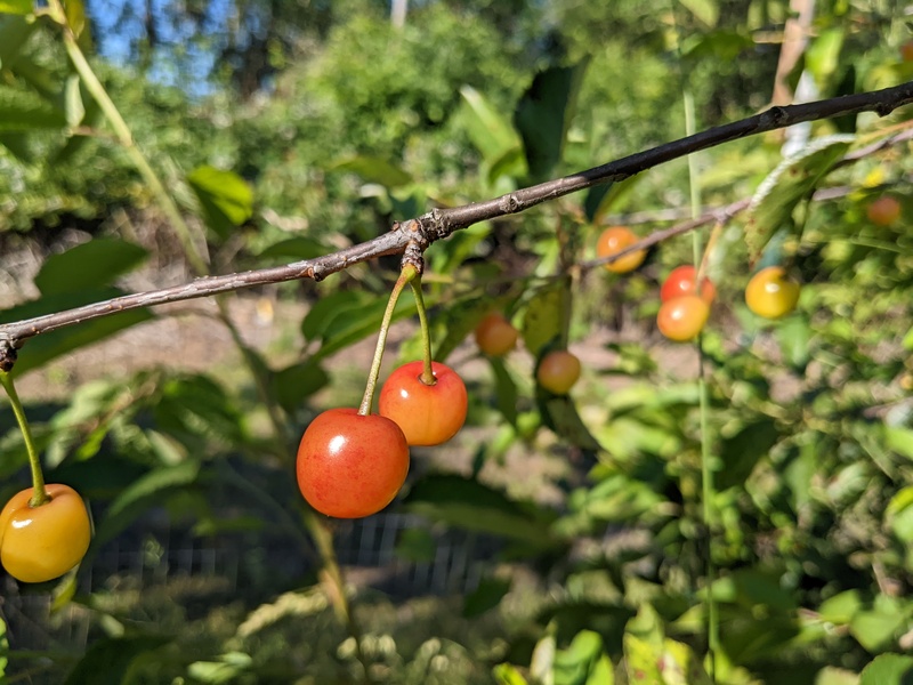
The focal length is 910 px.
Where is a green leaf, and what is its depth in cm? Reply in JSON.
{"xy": [479, 509], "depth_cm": 33.0}
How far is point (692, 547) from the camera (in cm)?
39.9
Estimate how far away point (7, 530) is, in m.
0.175
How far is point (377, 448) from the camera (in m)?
0.167
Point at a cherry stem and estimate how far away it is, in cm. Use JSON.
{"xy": [382, 338], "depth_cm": 15.8}
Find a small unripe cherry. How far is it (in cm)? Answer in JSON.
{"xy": [425, 403], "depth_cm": 18.0}
